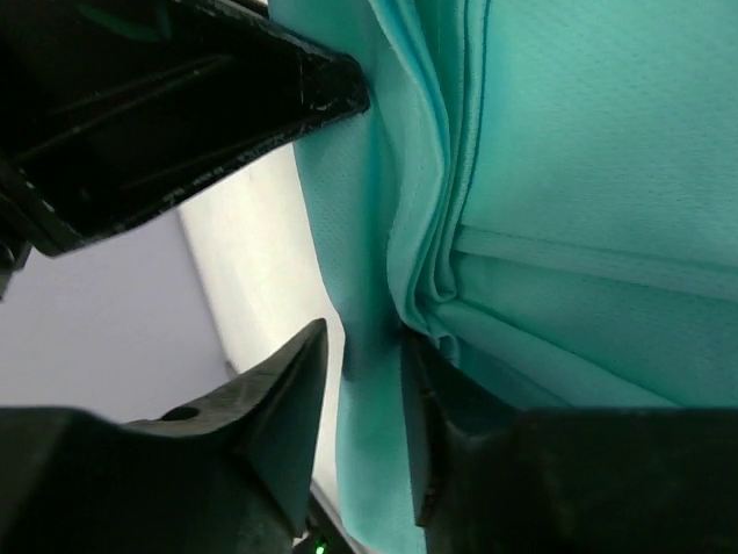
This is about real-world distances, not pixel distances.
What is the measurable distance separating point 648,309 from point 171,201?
0.11 meters

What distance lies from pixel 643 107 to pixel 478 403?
0.178 ft

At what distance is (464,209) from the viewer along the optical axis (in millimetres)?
108

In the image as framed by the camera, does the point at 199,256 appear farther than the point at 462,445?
Yes

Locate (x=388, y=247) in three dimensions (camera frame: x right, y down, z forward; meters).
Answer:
(0.005, -0.008, 0.127)

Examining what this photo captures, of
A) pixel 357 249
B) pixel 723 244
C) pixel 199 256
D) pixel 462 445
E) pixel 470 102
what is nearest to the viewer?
pixel 462 445

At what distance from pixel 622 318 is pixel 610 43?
0.154 feet

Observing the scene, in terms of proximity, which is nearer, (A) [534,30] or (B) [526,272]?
(A) [534,30]

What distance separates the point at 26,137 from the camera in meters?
0.10

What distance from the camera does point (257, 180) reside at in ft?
0.79

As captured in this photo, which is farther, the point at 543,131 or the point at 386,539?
the point at 386,539

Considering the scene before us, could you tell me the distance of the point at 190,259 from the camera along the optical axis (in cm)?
54.0

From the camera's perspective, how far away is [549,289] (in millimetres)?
96

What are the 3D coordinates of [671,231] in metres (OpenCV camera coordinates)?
(0.047, -0.007, 0.069)

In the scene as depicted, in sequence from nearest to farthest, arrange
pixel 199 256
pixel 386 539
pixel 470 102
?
pixel 470 102
pixel 386 539
pixel 199 256

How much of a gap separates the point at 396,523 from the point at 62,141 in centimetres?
15.6

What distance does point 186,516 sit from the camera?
0.164 feet

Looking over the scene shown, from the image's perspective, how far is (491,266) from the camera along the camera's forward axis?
10.8cm

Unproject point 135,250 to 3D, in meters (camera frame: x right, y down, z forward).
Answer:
(-0.257, -0.029, 0.504)

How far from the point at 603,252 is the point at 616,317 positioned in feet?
0.04

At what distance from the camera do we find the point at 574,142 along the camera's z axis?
0.257 ft

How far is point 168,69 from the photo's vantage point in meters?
0.10

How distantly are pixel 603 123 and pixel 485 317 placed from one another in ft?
0.18
